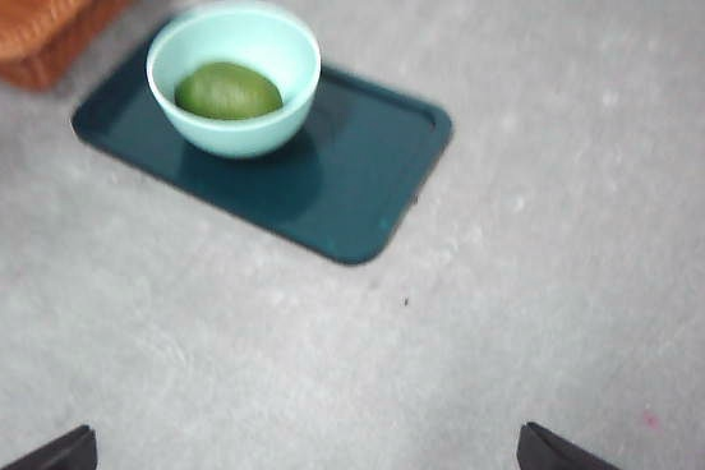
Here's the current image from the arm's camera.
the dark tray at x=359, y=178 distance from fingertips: 331 mm
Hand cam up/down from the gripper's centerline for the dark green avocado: Up
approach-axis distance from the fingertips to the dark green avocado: 323 mm
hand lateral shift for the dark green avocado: Left 55 mm
